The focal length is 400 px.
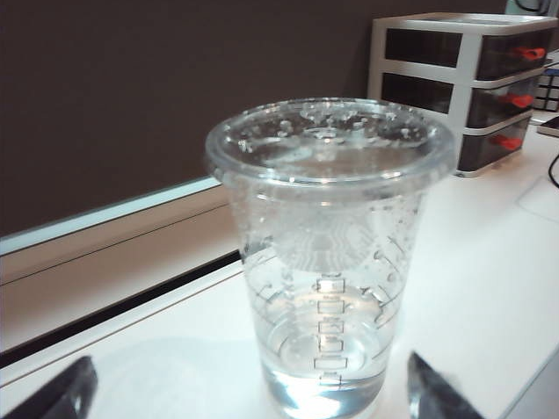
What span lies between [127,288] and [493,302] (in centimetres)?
26.9

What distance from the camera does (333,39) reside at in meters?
0.46

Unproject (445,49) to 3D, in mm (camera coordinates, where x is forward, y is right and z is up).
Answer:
(416, 173, 167)

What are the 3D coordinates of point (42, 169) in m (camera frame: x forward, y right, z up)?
(0.339, -0.198, 0.033)

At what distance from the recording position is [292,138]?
170 millimetres

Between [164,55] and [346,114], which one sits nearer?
[346,114]

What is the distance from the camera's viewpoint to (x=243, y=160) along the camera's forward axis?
14.9 cm

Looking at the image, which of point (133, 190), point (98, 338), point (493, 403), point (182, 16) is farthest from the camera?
point (133, 190)

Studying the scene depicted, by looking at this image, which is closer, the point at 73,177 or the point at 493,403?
the point at 493,403

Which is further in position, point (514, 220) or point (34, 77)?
point (514, 220)

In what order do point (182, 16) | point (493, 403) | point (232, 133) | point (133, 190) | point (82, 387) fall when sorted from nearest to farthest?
point (82, 387) → point (232, 133) → point (493, 403) → point (182, 16) → point (133, 190)

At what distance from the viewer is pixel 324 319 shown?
0.17 m

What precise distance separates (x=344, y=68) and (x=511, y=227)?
0.26 meters

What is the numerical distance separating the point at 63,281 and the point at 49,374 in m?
0.10

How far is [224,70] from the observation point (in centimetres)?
39.8

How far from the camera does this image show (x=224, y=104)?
16.29 inches

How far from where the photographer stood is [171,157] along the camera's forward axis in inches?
15.93

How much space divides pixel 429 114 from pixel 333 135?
333mm

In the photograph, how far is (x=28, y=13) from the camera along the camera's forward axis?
0.949 ft

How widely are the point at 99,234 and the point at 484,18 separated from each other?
494mm

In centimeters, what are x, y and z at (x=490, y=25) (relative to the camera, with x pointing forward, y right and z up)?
(37.2, 19.8, 17.2)

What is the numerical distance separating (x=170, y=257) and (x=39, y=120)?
150 millimetres

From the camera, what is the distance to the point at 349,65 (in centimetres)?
48.9
